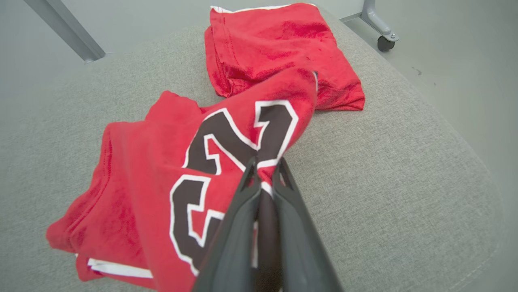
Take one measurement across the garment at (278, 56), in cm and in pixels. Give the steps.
Physical span ≈ 16.2 cm
Edge pixels: (206, 56), (344, 56)
Span in the image = 344 - 206 = 138 px
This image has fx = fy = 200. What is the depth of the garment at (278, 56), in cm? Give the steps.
Depth = focal length * physical span / span in the image = 200 * 16.2 / 138 = 23.5 cm
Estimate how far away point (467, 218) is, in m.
0.159
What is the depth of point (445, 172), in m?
0.180
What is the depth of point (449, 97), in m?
0.697
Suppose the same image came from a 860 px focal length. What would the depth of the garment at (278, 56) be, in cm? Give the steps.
Depth = focal length * physical span / span in the image = 860 * 16.2 / 138 = 101.0 cm
